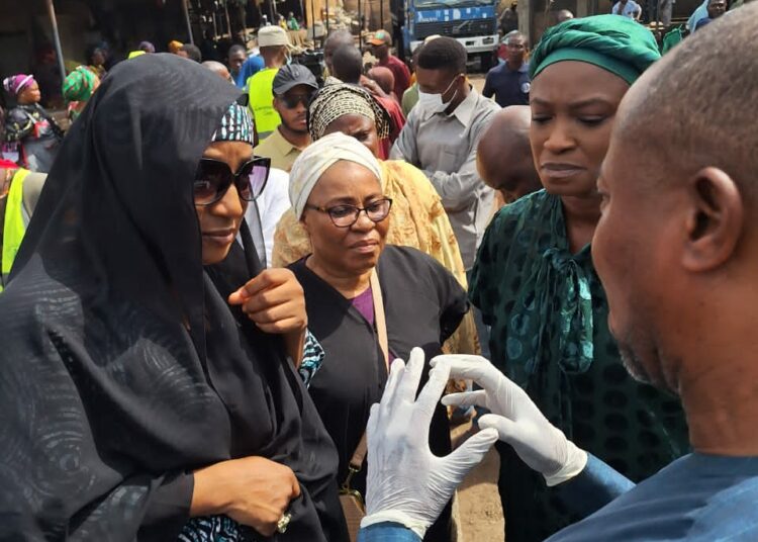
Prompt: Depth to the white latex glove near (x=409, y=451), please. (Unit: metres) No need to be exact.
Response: 1.5

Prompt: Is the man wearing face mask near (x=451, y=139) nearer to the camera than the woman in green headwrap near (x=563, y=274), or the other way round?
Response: woman in green headwrap

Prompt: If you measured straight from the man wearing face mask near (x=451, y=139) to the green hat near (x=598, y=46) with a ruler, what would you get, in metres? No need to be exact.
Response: 1.4

